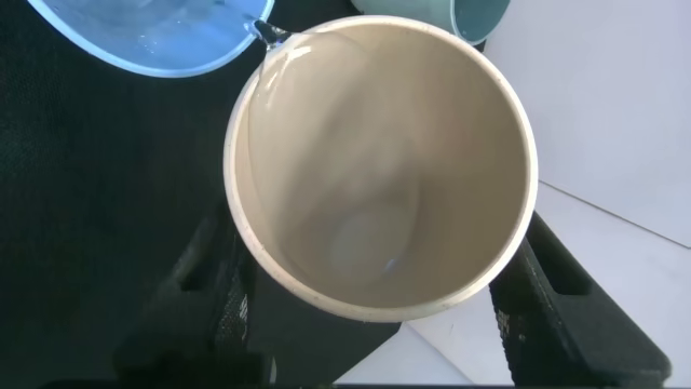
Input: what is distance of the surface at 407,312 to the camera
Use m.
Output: 0.069
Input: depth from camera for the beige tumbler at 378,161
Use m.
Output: 0.124
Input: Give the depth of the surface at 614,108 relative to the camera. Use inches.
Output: 14.9
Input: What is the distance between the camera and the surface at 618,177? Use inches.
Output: 15.5
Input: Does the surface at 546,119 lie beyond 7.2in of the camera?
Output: yes
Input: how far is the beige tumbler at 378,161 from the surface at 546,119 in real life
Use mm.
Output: 397
